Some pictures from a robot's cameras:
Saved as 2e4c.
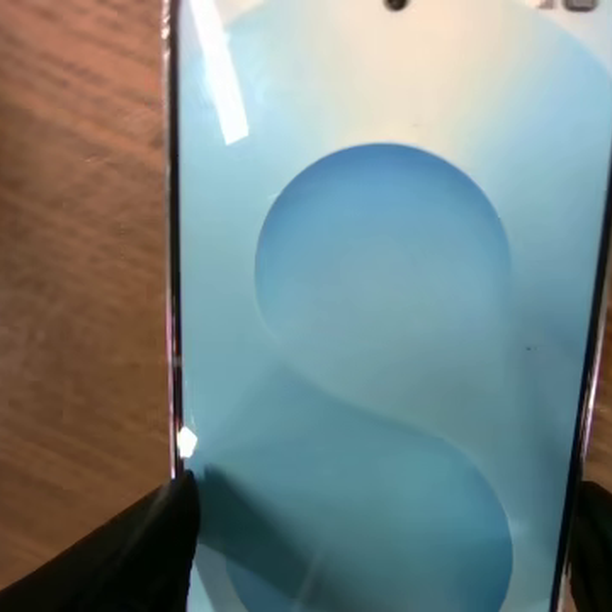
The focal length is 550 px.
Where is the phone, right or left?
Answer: right
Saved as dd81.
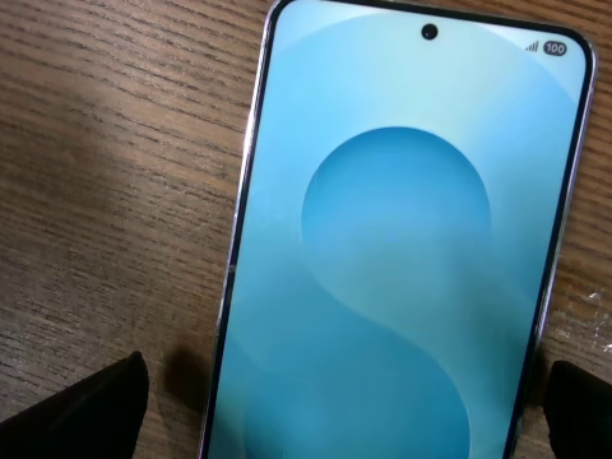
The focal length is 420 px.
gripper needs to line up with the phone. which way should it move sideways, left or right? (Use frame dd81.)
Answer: right
